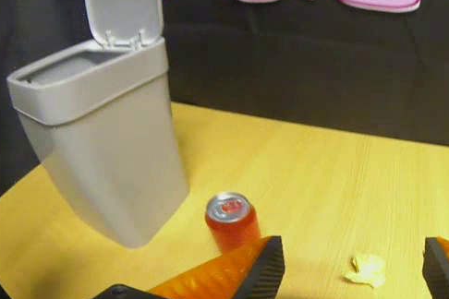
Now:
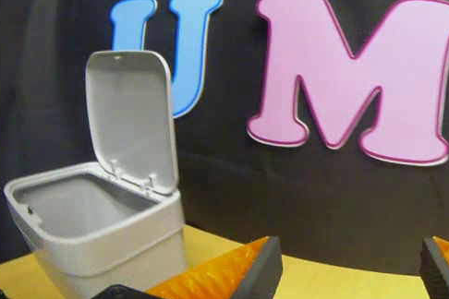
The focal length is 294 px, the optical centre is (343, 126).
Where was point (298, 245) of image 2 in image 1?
[284, 103]
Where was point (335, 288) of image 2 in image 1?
[320, 147]
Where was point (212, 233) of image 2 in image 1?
[203, 107]
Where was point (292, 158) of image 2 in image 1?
[274, 13]
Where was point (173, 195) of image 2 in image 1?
[158, 41]
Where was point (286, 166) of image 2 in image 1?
[269, 22]
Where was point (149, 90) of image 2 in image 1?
out of view
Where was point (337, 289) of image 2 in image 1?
[322, 147]
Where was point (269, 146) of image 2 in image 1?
[252, 3]
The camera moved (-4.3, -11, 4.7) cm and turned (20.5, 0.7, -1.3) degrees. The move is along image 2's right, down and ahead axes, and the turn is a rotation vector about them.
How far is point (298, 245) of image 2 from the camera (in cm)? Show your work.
In image 1: (284, 103)
Lens distortion: too large to triangulate
Estimated depth ≈ 56.6 cm
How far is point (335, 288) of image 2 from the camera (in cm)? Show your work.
In image 1: (320, 147)
Lens distortion: too large to triangulate
Estimated depth ≈ 51.3 cm
